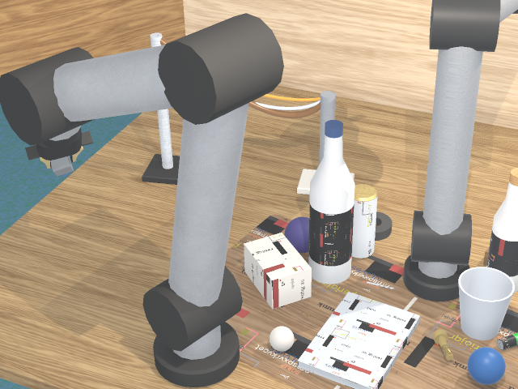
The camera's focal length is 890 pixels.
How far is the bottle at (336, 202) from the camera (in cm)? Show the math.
Actual span ≈ 7.3 cm
Endpoints: (310, 202), (354, 202)
Span in the image = 354 − 310 = 44 px
Depth = focal length × actual span ÷ span in the image = 890 × 7.3 ÷ 44 = 147.7 cm
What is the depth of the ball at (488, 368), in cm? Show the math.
Actual span ≈ 5.5 cm
Endpoints: (472, 352), (499, 379)
Span in the image = √((499 − 472)² + (379 − 352)²) = 38 px
Depth = focal length × actual span ÷ span in the image = 890 × 5.5 ÷ 38 = 128.8 cm
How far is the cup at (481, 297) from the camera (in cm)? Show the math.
Actual span ≈ 11.6 cm
Endpoints: (467, 335), (492, 268)
Span in the image = √((492 − 467)² + (335 − 268)²) = 72 px
Depth = focal length × actual span ÷ span in the image = 890 × 11.6 ÷ 72 = 143.4 cm
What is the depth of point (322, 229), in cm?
152.3
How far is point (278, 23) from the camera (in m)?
2.148
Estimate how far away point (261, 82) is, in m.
1.071
